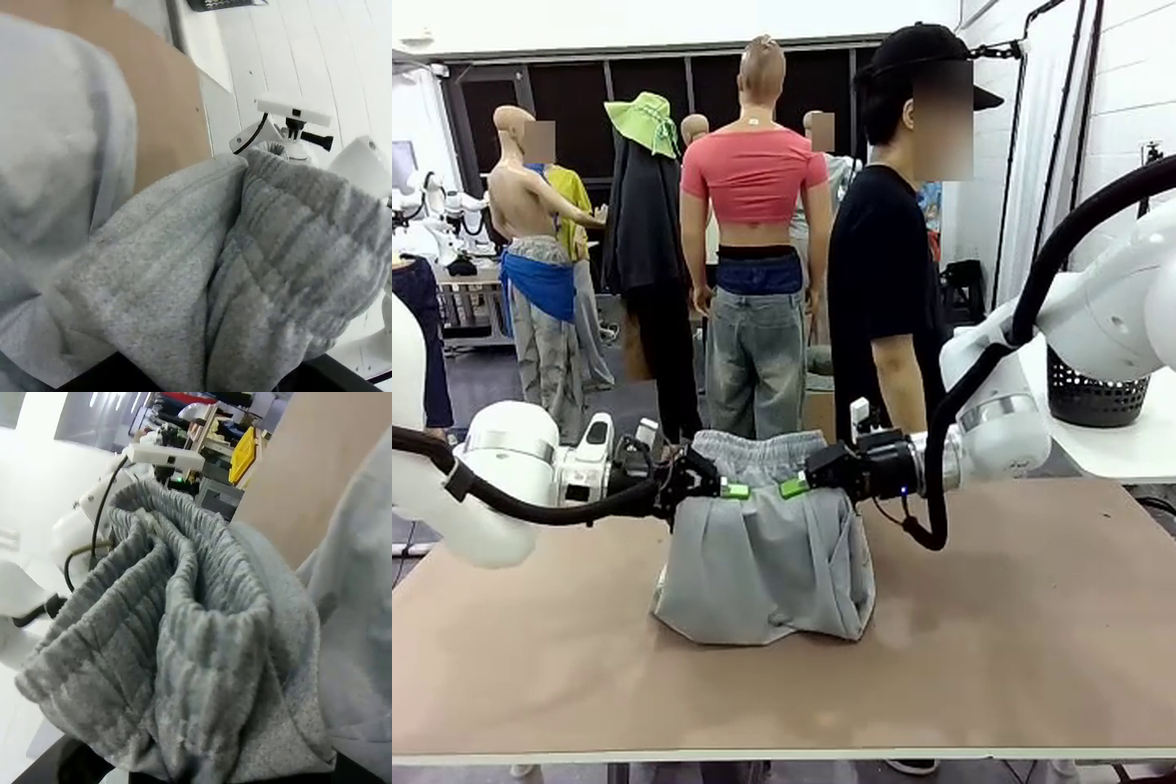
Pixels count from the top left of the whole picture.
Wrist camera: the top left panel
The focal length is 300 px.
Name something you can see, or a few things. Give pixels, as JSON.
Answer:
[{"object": "ribbed waistband", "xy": [279, 262]}]

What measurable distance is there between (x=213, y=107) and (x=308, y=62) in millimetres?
629

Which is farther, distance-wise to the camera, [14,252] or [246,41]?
[246,41]

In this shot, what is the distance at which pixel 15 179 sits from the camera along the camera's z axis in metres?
0.213

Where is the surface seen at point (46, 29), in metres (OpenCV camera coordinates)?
(-0.156, -0.178, 0.250)

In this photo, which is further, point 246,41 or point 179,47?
point 246,41

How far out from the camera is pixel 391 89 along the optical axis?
140.5 cm

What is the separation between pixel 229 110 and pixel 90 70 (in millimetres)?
1414

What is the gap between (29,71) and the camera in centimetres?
23.0

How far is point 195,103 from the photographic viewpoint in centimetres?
71.0

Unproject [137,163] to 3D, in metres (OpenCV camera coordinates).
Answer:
(-0.082, -0.046, 0.411)

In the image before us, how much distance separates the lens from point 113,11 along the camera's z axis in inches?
14.99

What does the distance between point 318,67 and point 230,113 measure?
59.5 cm

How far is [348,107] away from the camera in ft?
4.933

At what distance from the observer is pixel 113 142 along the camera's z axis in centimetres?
35.2

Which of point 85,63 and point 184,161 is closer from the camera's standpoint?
point 85,63

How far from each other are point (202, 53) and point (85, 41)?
0.636 m

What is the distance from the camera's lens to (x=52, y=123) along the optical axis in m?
0.260
